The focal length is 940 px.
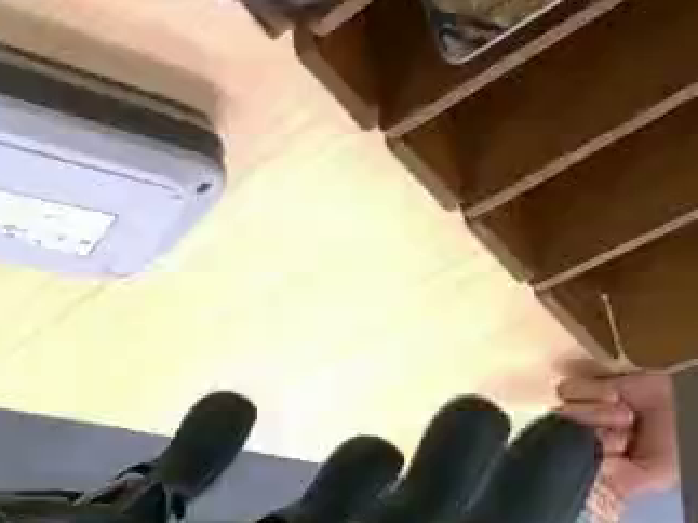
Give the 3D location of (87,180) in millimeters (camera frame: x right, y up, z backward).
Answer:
(-82, 25, -300)

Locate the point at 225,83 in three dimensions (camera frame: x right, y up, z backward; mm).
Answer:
(-39, 56, -306)

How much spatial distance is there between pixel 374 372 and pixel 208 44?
297 mm

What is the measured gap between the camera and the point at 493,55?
168 mm

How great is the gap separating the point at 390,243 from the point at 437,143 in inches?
8.75

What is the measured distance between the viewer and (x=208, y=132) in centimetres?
31.9

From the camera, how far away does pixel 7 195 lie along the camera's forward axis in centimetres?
30.2

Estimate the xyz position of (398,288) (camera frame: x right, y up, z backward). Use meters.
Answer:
(0.024, -0.014, -0.453)

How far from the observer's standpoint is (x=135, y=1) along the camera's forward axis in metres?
0.273

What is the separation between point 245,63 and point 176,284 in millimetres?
141

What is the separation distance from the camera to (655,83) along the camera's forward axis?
0.169m

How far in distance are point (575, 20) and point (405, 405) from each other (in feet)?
1.553

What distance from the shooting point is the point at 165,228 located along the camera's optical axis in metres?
0.332

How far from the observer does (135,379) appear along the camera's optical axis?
0.501m

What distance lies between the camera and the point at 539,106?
0.186 meters

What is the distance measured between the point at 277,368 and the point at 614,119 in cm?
36.6

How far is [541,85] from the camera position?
18.7 centimetres

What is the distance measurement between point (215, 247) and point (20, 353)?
12.7 cm
